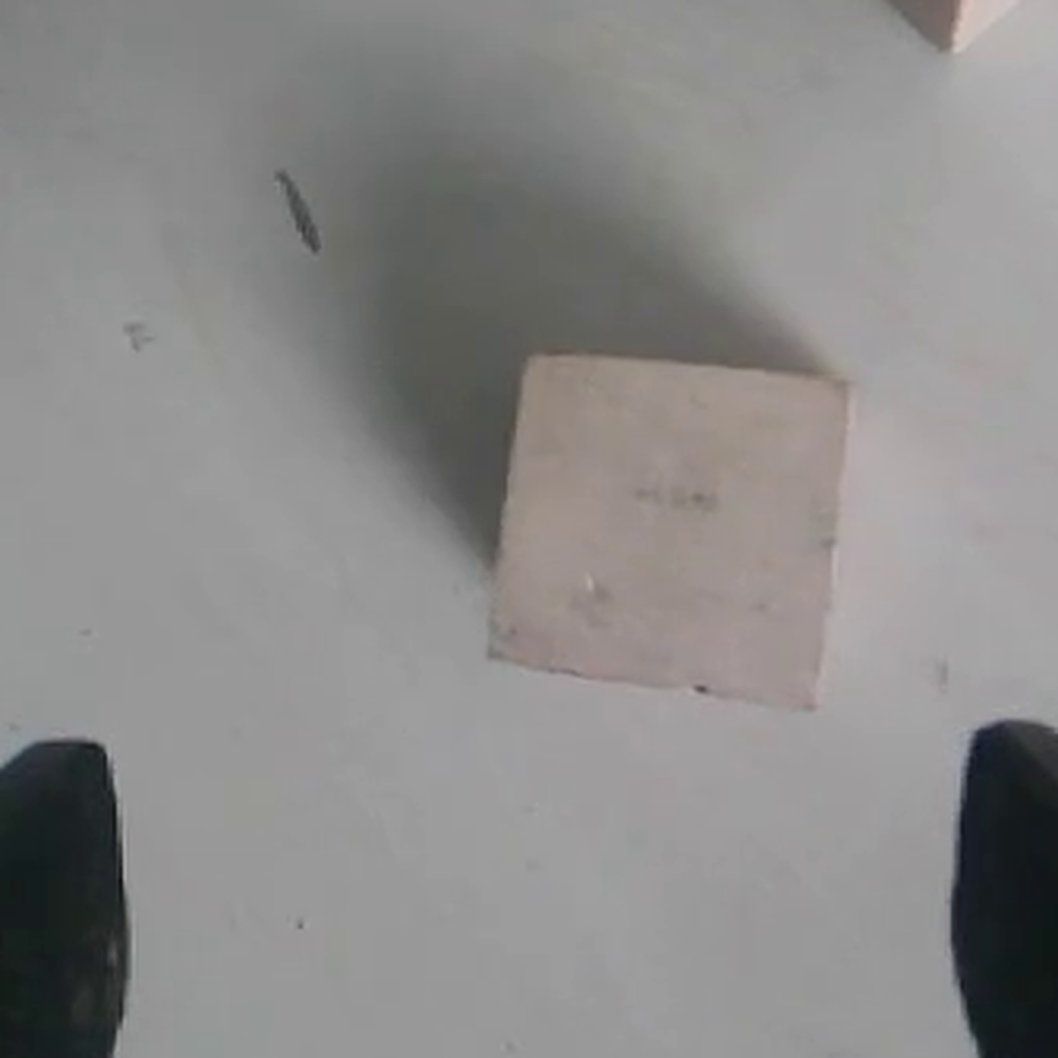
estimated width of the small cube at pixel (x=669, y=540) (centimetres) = 4
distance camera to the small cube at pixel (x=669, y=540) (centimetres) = 18
